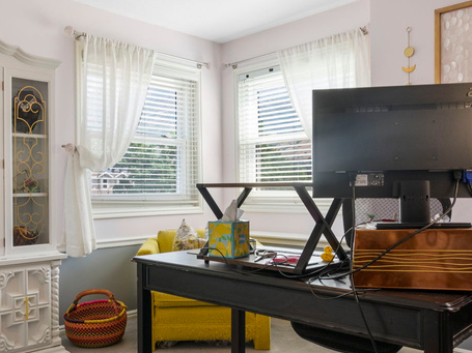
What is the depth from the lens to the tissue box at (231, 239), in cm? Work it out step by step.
Edge pixels: (207, 239), (249, 239)
True span across the view ~ 15.4 cm
Apparent span = 249 - 207 = 42 px
Focal length ~ 500 px
Depth = focal length * true span / apparent span = 500 * 15.4 / 42 = 183.3 cm
